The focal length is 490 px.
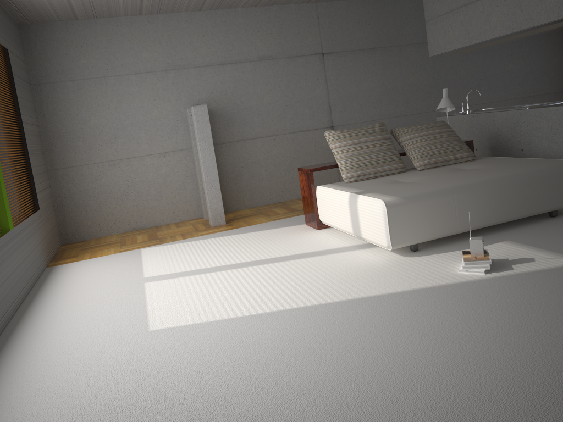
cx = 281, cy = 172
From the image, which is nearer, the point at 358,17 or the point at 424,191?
the point at 424,191

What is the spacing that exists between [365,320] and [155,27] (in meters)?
5.76

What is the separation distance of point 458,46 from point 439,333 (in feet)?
17.3

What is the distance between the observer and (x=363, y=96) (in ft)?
27.3

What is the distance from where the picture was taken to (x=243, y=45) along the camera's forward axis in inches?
302

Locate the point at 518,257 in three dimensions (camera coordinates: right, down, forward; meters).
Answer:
(1.82, 0.66, 3.74)

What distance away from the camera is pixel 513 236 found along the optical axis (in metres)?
4.29

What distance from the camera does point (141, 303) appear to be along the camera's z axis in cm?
397

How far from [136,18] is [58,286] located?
4.12 m

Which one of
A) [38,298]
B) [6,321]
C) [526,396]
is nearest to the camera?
[526,396]

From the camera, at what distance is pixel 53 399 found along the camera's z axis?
2605 mm

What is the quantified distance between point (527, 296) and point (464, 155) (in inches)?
112

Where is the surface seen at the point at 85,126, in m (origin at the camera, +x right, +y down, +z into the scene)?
(-2.84, -0.67, 7.04)

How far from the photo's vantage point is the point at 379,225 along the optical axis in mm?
4168

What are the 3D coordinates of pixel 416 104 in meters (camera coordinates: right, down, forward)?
(2.40, -1.21, 8.64)

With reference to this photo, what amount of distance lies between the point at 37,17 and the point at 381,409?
21.5 ft

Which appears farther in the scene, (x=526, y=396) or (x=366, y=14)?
(x=366, y=14)

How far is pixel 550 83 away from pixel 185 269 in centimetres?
824

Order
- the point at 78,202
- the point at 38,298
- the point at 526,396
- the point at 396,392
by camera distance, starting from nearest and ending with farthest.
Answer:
the point at 526,396, the point at 396,392, the point at 38,298, the point at 78,202

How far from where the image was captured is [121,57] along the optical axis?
7.13m

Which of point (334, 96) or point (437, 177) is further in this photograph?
point (334, 96)

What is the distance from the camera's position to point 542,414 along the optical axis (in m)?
1.93

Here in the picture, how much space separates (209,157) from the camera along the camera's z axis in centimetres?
664
